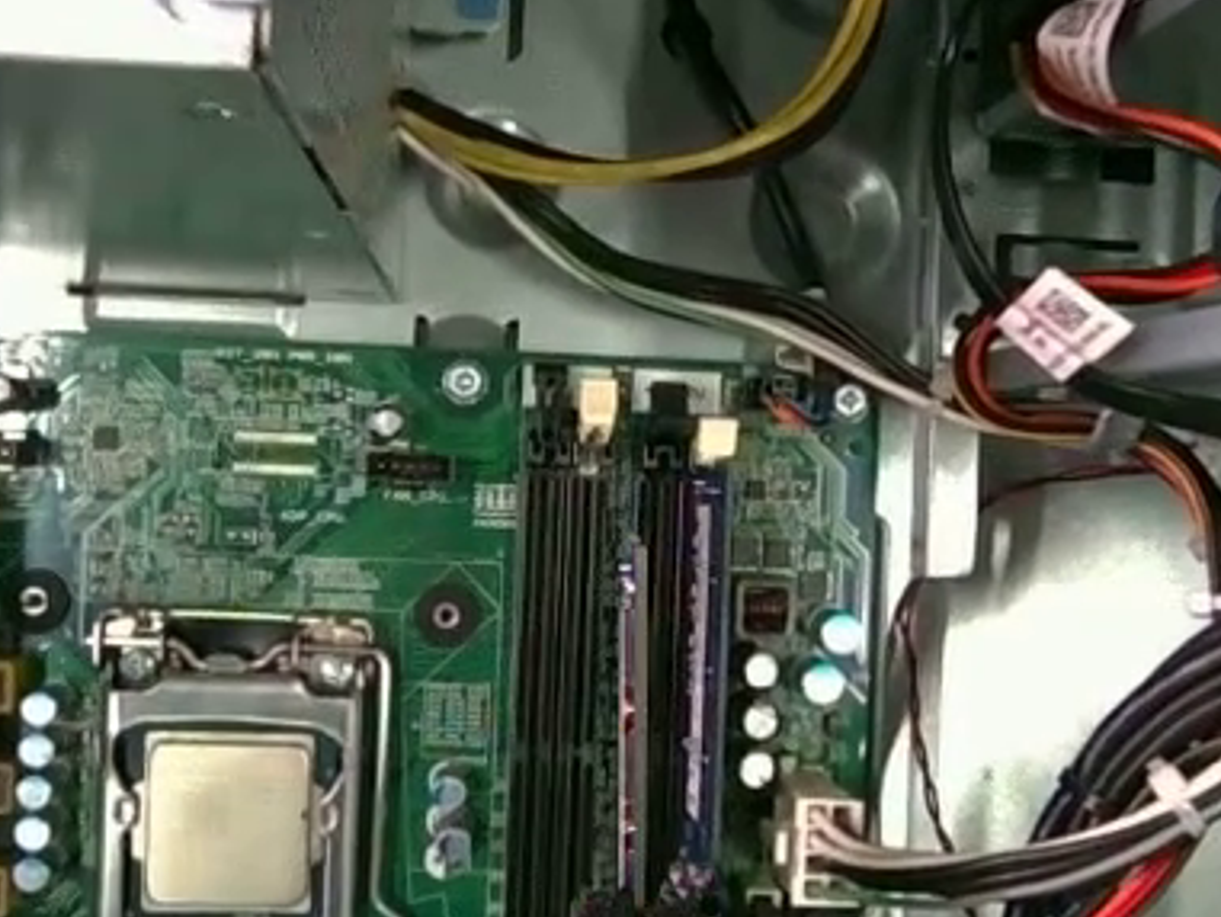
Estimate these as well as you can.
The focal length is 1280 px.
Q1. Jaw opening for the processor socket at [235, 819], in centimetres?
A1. I'd say 3.1 cm.

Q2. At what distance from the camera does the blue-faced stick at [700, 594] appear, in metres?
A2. That's 0.221 m.

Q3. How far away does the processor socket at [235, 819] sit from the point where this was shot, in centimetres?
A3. 22.7 cm or so.

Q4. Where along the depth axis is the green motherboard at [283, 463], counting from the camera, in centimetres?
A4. 23.4 cm from the camera.

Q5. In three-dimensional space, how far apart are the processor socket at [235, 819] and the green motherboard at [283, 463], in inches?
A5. Roughly 2.5 in in a straight line.

